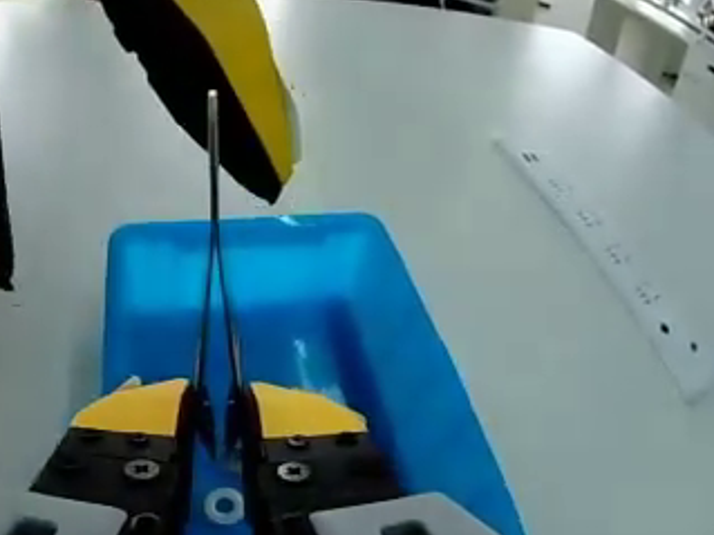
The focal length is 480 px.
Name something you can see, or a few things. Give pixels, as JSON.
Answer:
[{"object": "tweezers", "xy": [213, 231]}]

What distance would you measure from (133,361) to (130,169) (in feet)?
0.509

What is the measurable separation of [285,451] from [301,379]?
0.128 m

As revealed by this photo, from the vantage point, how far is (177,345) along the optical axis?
0.204m

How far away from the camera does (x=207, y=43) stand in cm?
8.2

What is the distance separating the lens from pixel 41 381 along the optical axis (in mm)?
171

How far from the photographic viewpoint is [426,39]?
61.0 centimetres

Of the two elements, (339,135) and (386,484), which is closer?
(386,484)

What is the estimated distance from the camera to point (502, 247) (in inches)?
12.29

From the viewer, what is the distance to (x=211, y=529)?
0.153m

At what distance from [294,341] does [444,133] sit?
0.863 feet

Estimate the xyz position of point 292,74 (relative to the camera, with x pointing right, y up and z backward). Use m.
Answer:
(-0.059, 0.187, -0.433)

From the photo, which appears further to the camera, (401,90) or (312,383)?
(401,90)

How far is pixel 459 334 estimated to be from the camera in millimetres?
252

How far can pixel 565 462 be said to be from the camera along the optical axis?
0.208 meters

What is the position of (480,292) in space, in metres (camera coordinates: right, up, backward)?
(0.074, -0.017, -0.279)

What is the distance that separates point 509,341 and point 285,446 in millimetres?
197

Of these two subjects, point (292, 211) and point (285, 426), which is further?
point (292, 211)
